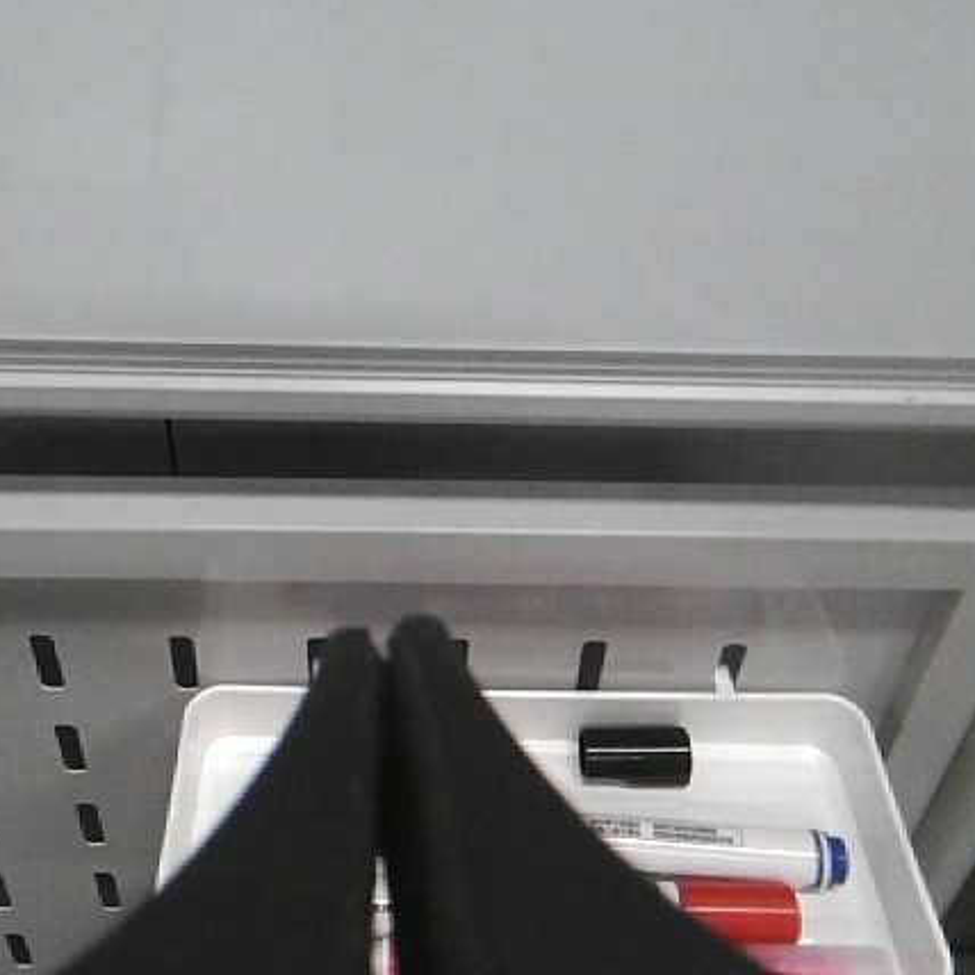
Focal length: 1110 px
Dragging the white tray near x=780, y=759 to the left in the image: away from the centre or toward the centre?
toward the centre
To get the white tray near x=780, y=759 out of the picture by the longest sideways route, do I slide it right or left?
left
